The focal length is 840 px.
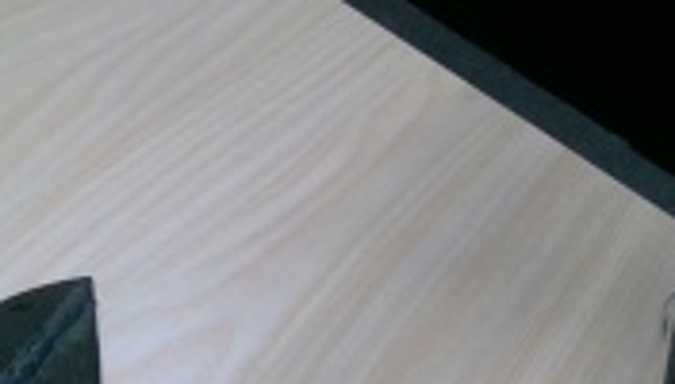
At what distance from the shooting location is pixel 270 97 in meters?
0.391

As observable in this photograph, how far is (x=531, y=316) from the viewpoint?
13.43 inches

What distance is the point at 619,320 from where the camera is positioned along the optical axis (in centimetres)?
35.5

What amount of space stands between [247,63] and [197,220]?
0.109 metres

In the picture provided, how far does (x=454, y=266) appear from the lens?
0.348 metres

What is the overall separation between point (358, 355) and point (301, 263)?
4.5 centimetres

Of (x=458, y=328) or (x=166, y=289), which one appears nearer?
(x=166, y=289)

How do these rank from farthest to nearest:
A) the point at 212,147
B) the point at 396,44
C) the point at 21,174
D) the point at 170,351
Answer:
the point at 396,44
the point at 212,147
the point at 21,174
the point at 170,351

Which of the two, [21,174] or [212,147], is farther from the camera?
[212,147]

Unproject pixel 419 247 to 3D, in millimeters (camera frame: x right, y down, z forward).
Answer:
(34, 24, 351)

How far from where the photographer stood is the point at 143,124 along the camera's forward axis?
1.158 feet

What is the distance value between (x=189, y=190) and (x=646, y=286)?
0.207 meters

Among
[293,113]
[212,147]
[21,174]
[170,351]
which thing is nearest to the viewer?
[170,351]

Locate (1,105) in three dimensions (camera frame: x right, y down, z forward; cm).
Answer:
(-13.6, -3.4, 33.7)

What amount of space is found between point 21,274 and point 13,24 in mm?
141

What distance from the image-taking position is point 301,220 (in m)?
0.341

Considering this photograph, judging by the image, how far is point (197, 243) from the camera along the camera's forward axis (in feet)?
1.035

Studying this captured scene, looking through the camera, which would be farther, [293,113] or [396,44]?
[396,44]

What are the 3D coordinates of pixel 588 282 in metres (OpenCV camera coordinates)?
(0.110, 0.040, 0.367)

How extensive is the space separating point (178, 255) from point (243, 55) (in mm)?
134

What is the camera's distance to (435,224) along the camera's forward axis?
1.194ft

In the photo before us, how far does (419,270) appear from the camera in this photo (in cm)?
34.1

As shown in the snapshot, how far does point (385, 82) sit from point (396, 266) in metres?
0.123
